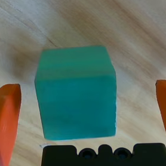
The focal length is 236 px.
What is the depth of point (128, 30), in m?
0.144
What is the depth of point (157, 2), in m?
0.137
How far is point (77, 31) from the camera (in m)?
0.144
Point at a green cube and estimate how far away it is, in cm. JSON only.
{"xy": [77, 92], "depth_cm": 11.7}
